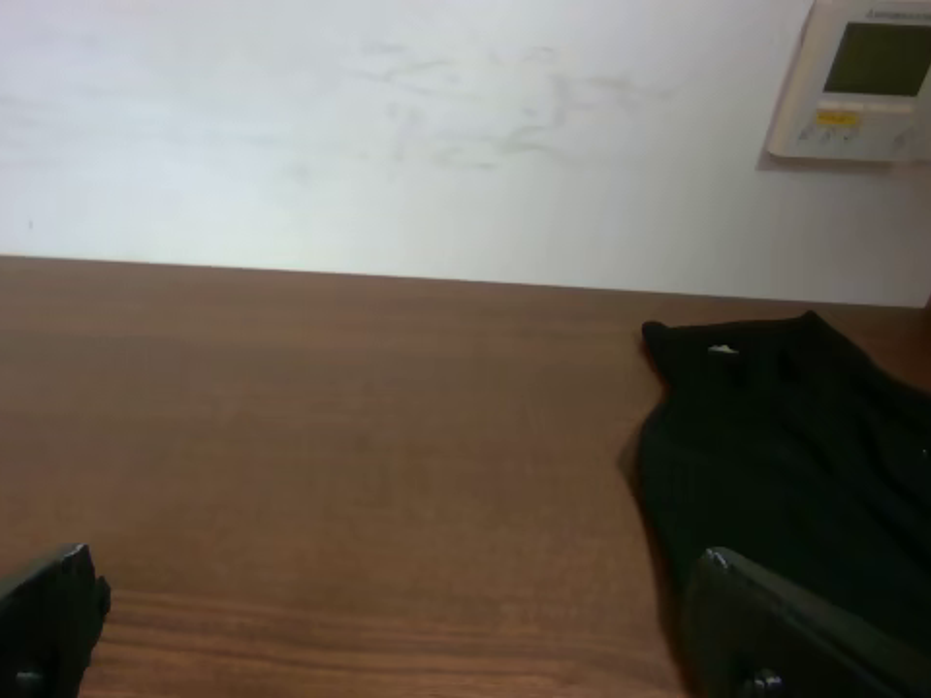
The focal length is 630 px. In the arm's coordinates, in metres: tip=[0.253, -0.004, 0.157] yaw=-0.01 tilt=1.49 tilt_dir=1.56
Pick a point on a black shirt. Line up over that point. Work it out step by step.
Black shirt: pixel (827, 466)
Going straight down, the gripper lands: below the image
Error right in the image ≈ 0.276 m
Error up in the image ≈ 0.238 m
Image right, in the arm's axes = (cos(yaw), sin(yaw)) = (cos(-0.01), sin(-0.01)) = (1.000, -0.010)
Image up, in the arm's axes = (-sin(yaw), cos(yaw)) = (0.010, 1.000)
Move = error right * image right + error up * image up = 0.276 * (1.000, -0.010) + 0.238 * (0.010, 1.000) = (0.278, 0.235) m
New position = tip + move = (0.253, -0.004) + (0.278, 0.235) = (0.531, 0.231) m
Length of the move = sqrt(0.278^2 + 0.235^2) = 0.364 m
Lined up before the move (within 0.02 m)? 0.364 >= 0.02, so no
